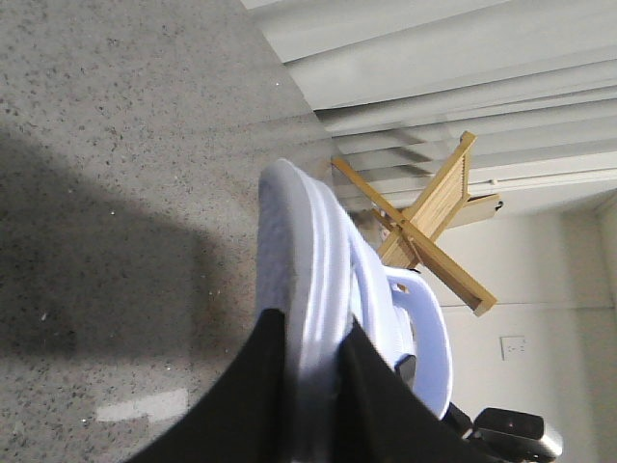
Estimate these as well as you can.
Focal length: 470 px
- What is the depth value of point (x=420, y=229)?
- about 40.3 in
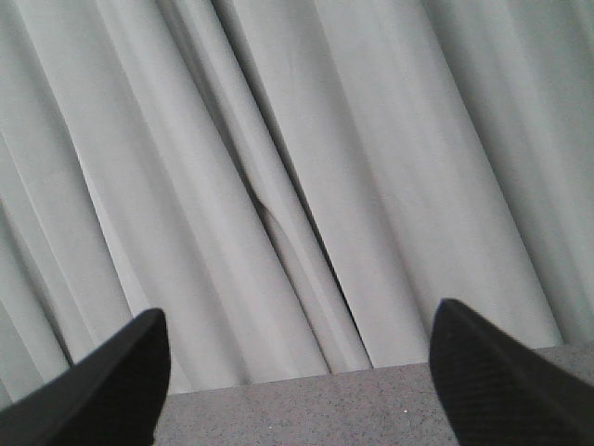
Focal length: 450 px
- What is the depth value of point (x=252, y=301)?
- about 30.4 in
